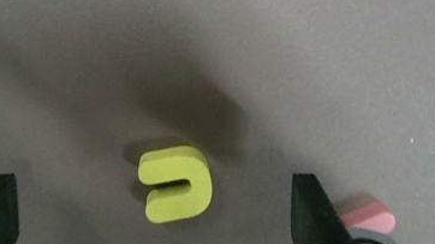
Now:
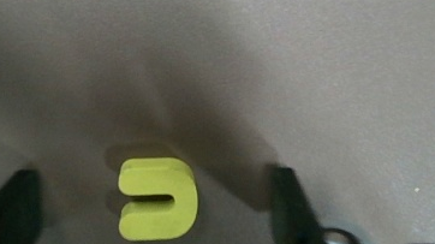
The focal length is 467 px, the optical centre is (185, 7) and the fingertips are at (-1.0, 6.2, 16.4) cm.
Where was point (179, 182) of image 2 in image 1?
[193, 166]
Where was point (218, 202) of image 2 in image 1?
[233, 179]
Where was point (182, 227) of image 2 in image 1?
[200, 206]
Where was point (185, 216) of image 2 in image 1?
[202, 196]
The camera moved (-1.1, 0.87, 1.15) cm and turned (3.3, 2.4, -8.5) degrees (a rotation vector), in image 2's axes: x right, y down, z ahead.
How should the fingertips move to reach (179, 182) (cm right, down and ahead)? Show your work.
Same point in image 1: (193, 166)
Lens distortion: small
With the camera's turn undone = (193, 166) rotated by (-3.3, -2.4, 8.5) degrees = (147, 195)
Disparity in x = 147 - 179 = -32 px
Pixels from centre = 147 - 185 = -38 px
Depth = (focal length * move right - pixels from centre * move ahead) / disparity = (467 * (-1.1) - (-38) * 1.15) / (-32) = (-513.7 - (-43.7)) / (-32) = -470 / (-32) = 14.7 cm
Right of the camera = (x - centre x) * depth / focal length = (179 - 185) * 14.7 / 467 = -0.2 cm
Down from the camera = (y - centre y) * depth / focal length = (182 - 7) * 14.7 / 467 = 5.5 cm
From the fingertips = (right, down, depth) - fingertips = (-0.2, 5.5, 14.7) - (-1.0, 6.2, 16.4) = (0.8, -0.7, -1.7) cm
If I closed now, would that point be between the fingertips? yes
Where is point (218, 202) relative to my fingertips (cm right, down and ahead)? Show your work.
Same point in image 1: (233, 179)
Lens distortion: small
With the camera's turn undone = (233, 179) rotated by (-3.3, -2.4, 8.5) degrees = (186, 214)
Disparity in x = 186 - 218 = -32 px
Pixels from centre = 186 - 185 = 1 px
Depth = (focal length * move right - pixels from centre * move ahead) / disparity = (467 * (-1.1) - 1 * 1.15) / (-32) = (-513.7 - 1.15) / (-32) = -514.85 / (-32) = 16.1 cm
Right of the camera = (x - centre x) * depth / focal length = (218 - 185) * 16.1 / 467 = 1.1 cm
Down from the camera = (y - centre y) * depth / focal length = (202 - 7) * 16.1 / 467 = 6.7 cm
From the fingertips = (right, down, depth) - fingertips = (1.1, 6.7, 16.1) - (-1.0, 6.2, 16.4) = (2.1, 0.5, -0.3) cm
If I closed now, would that point be between the fingertips? maybe
